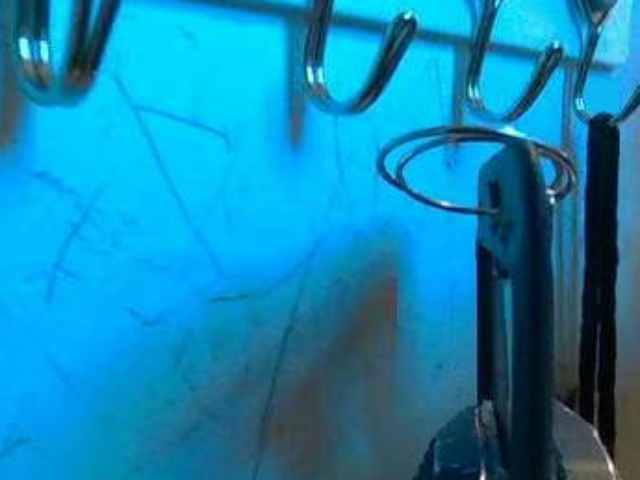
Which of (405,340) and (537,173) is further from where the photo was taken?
(405,340)

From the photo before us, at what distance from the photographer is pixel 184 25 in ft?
0.33

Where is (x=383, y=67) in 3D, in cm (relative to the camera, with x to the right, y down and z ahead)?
(0.9, -2.5, 11.3)

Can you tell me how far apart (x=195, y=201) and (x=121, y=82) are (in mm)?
19

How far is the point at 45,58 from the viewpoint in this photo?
0.09 metres

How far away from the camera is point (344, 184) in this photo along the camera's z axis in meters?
0.12

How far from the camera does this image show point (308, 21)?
114mm

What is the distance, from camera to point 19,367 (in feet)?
0.30

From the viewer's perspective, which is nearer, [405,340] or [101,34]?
[101,34]

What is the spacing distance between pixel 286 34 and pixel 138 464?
0.06 m

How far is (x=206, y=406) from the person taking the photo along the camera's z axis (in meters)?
0.11

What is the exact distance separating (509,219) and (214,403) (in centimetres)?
5.7

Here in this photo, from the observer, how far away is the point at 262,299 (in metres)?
0.12

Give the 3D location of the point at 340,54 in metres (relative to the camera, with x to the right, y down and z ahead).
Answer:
(0.003, -0.029, 0.120)

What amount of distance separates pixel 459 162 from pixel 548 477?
0.08 m

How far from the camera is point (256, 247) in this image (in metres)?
0.12
